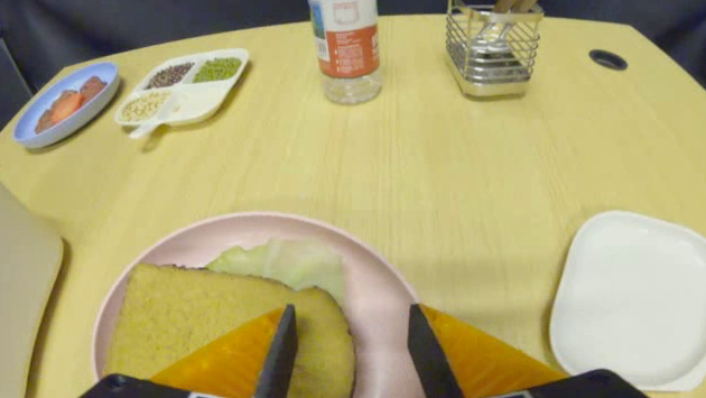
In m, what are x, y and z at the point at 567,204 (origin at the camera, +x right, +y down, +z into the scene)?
(0.166, 0.010, 0.245)

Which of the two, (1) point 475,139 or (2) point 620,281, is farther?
(1) point 475,139

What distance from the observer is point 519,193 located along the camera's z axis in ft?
0.85

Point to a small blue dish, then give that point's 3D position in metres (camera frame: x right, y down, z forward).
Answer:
[66,104], at (-0.427, -0.139, 0.388)

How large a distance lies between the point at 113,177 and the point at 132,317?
0.775 feet

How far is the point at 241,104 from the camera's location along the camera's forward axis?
38.4 centimetres

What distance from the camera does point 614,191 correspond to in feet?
0.80

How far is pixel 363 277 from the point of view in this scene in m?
0.21

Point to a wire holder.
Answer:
(494, 42)

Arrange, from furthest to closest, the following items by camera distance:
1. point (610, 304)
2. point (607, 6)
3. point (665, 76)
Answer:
1. point (607, 6)
2. point (665, 76)
3. point (610, 304)

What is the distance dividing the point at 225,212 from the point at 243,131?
0.11m

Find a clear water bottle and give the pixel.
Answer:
(341, 7)

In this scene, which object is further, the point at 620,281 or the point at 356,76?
the point at 356,76

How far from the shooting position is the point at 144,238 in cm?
27.0

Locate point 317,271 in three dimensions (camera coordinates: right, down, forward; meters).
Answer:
(-0.021, 0.051, 0.215)

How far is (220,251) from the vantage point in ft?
0.78

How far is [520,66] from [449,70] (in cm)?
9.5

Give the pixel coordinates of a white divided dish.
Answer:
(184,90)

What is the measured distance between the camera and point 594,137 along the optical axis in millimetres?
288

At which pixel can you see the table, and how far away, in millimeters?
[442, 158], 295 millimeters

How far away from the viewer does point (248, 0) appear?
0.57 metres

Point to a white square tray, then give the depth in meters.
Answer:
(639, 298), 0.177 meters

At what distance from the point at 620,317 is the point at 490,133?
0.22 m
